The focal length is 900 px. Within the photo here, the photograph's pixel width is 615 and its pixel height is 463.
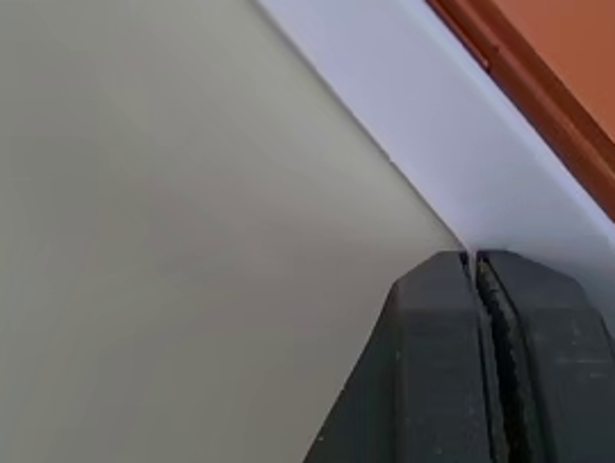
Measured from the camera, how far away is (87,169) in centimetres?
9.5

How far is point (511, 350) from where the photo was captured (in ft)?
0.230

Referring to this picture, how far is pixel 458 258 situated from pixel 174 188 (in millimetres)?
31

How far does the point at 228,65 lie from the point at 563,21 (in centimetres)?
3.7

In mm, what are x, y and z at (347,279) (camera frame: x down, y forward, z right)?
(5, 98, 4)

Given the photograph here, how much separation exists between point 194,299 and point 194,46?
0.029 metres

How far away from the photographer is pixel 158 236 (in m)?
0.094

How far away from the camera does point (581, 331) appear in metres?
0.071

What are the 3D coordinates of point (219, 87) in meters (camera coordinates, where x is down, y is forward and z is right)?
(-0.016, 0.102, -0.010)

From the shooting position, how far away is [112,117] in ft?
0.319

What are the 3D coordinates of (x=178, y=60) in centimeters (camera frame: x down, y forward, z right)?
(-1.9, 10.2, -1.4)

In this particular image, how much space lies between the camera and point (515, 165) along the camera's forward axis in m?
0.089

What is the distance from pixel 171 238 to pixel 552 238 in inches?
1.53

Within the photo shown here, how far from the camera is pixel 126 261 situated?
0.304 feet

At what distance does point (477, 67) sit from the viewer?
0.092m

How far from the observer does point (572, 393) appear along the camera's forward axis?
0.213 ft
